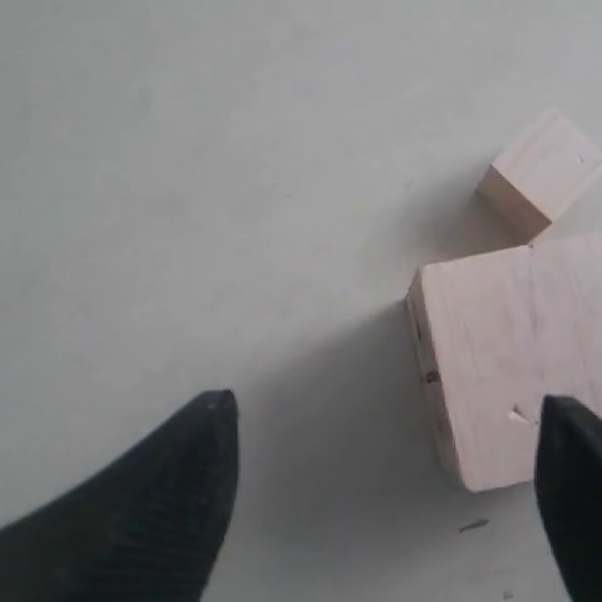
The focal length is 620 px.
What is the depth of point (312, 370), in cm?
29.7
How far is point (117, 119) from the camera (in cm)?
32.1
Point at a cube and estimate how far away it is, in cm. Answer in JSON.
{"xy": [551, 163], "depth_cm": 28.1}
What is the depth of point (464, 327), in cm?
22.4
